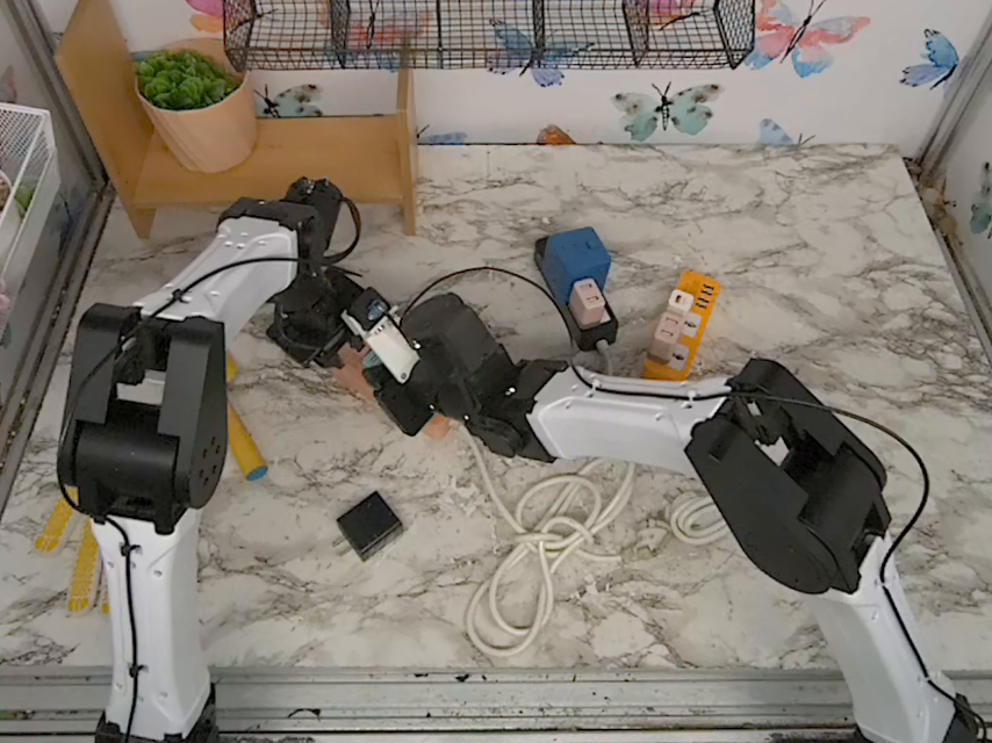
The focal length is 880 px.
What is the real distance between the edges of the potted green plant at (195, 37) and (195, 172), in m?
0.166
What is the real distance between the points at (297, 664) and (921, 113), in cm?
102.7
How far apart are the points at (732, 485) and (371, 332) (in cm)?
40.0
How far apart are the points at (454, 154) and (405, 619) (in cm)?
64.5
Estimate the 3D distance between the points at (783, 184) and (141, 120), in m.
0.845
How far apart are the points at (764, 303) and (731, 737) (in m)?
0.495
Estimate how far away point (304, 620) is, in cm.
84.8
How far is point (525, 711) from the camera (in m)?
0.822
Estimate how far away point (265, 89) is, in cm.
120.2
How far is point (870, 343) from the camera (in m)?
1.045
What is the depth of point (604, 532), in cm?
88.2
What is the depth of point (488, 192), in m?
1.203
